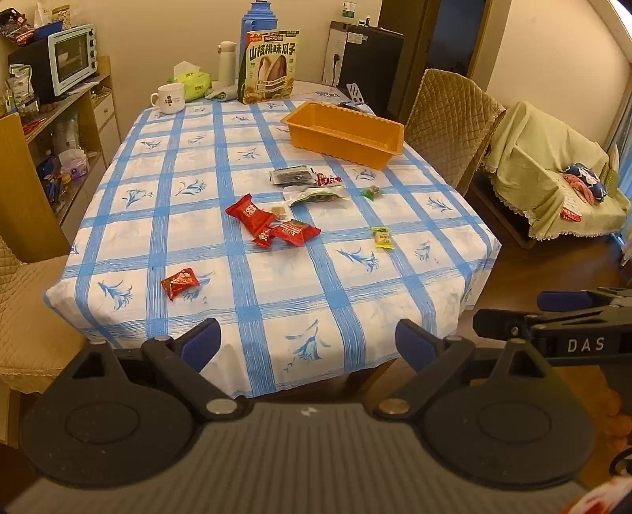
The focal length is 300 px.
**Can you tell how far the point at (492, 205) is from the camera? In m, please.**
~2.03 m

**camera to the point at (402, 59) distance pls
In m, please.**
~2.58 m

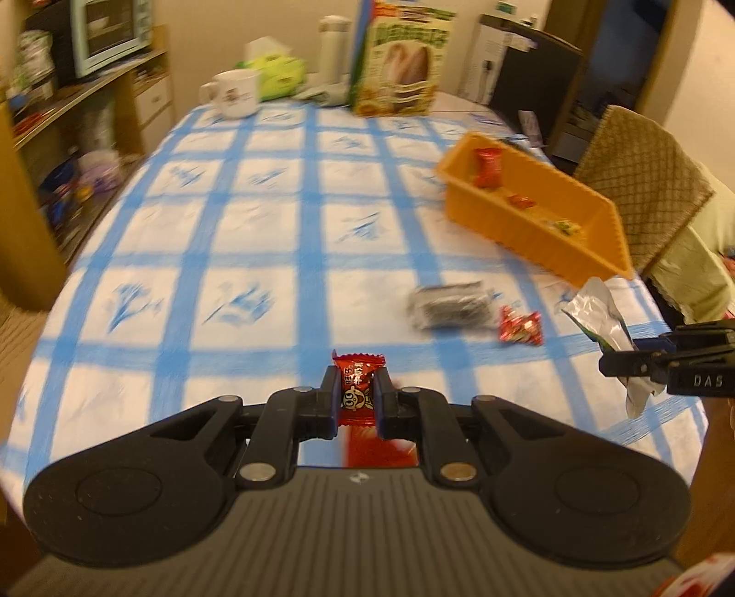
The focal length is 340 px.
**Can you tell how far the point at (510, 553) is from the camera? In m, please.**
~0.04 m

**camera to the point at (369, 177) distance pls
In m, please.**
~0.46 m

